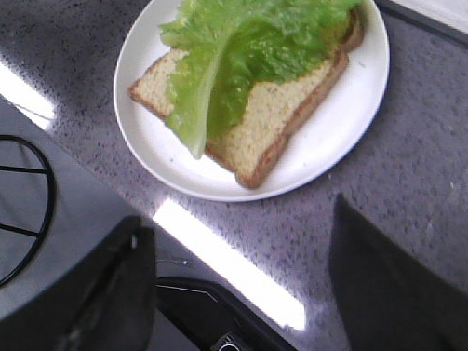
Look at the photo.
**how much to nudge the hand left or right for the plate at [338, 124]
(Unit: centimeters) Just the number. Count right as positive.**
6

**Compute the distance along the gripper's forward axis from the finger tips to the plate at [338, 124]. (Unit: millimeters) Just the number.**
165

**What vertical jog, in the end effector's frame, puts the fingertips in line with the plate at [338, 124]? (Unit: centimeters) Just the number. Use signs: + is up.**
-3

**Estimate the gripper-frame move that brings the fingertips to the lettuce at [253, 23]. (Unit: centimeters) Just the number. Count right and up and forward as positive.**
[1, 3, 19]

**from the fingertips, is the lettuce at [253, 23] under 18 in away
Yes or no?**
yes

